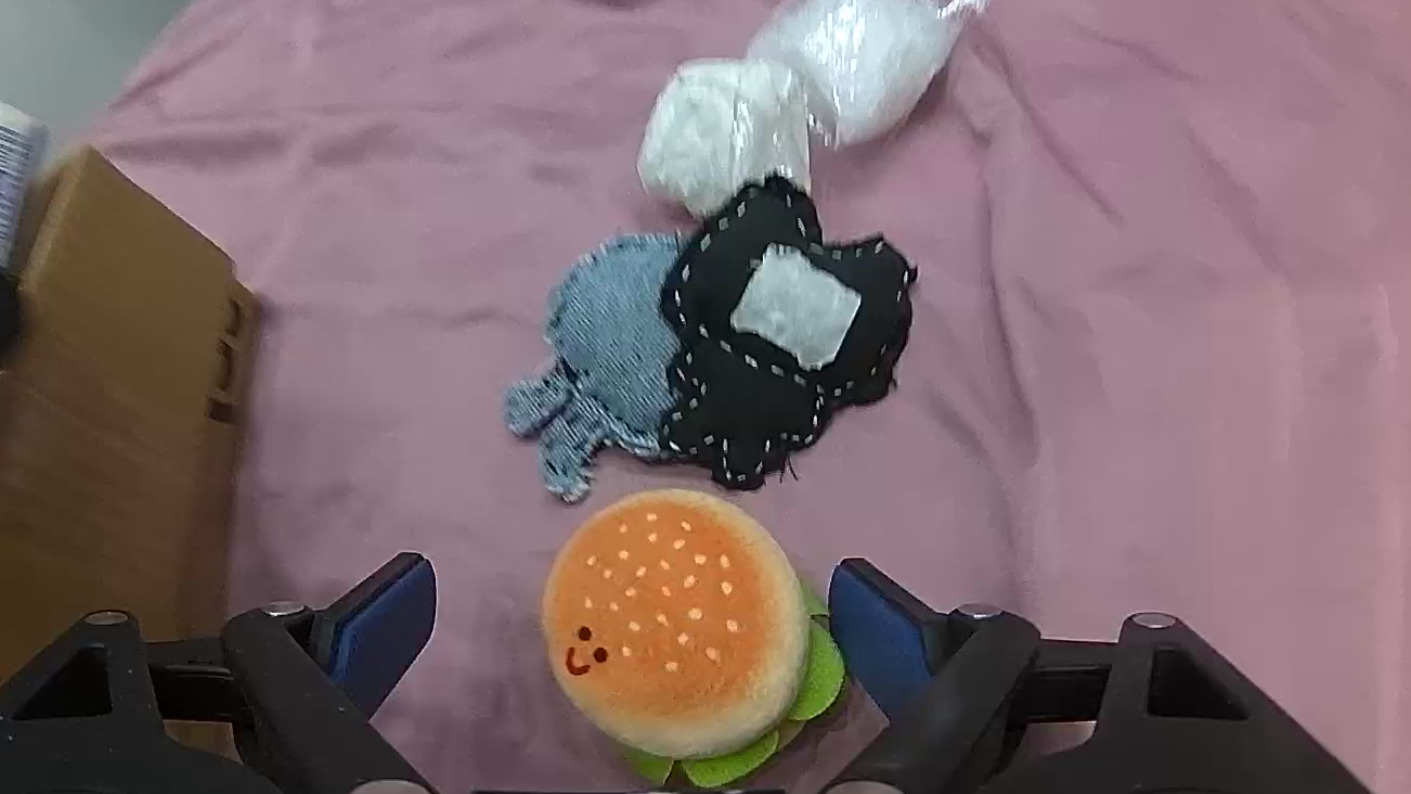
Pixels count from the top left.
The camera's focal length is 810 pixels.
(1) Suppose someone stood far beyond both objects, looking straight back toward the camera. Which would be farther from them, the burger plush or the black stitched felt toy?
Solution: the burger plush
(2) Which way does the box seen at (116, 405) travel if it's shoved inward, toward the photo's middle, left or right?
Solution: right
(3) Suppose the planner mirrors the frame horizontally. Which side, left or right, holds the box seen at (116, 405)?
Solution: right
